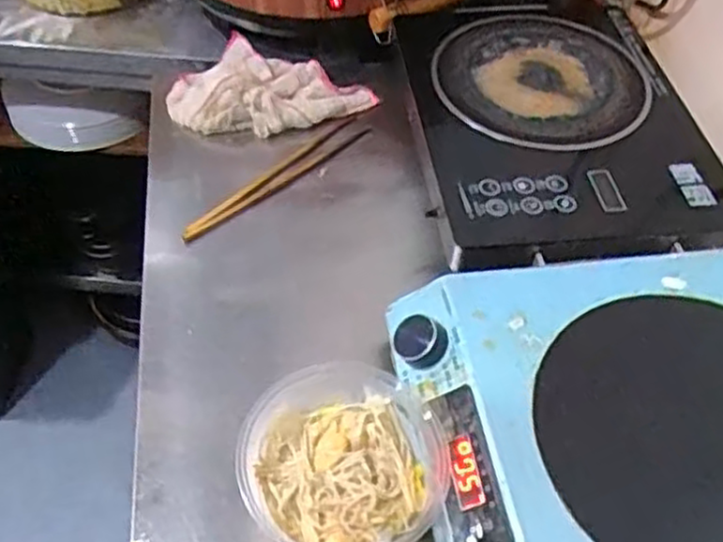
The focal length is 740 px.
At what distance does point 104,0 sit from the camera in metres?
1.004

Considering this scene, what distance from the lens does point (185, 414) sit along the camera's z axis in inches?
24.31

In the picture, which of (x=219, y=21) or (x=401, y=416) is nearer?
(x=401, y=416)

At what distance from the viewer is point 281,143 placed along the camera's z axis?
815mm

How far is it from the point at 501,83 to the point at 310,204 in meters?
0.244

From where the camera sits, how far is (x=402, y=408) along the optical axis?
567 millimetres

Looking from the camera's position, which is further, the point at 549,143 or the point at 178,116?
the point at 178,116

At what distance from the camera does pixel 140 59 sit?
3.145 feet

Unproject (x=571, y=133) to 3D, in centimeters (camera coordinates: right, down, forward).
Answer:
(21.3, -14.0, 76.2)

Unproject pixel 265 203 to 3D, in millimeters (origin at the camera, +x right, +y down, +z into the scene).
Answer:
(-100, -71, 768)

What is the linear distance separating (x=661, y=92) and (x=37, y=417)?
129.5 cm

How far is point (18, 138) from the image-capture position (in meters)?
1.195

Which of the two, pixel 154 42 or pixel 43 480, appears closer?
pixel 154 42

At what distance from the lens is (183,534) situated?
55.6 centimetres

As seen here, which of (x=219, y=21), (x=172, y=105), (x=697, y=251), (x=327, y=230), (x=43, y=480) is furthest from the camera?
(x=43, y=480)

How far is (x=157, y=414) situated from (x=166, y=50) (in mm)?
544

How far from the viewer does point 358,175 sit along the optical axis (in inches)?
31.08

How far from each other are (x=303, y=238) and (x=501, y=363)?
0.839ft

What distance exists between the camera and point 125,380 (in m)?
1.472

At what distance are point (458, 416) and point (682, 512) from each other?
162mm

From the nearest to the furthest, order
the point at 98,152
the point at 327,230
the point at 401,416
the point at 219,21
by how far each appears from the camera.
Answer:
the point at 401,416 → the point at 327,230 → the point at 219,21 → the point at 98,152

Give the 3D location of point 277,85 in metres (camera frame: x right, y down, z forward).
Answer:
(-0.098, -0.216, 0.856)

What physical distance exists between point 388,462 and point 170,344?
0.230m
